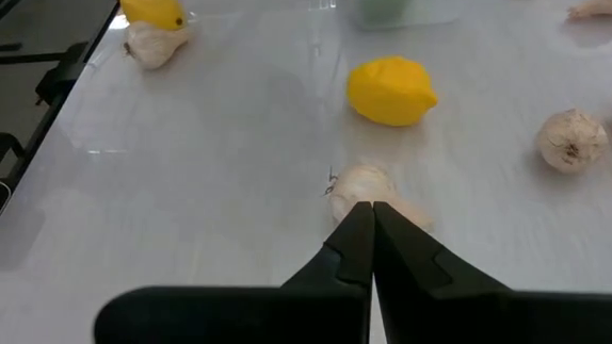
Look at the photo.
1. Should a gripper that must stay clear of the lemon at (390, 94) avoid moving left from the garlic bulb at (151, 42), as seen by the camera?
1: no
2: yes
1: no
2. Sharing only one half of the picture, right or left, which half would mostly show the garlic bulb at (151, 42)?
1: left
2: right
1: left
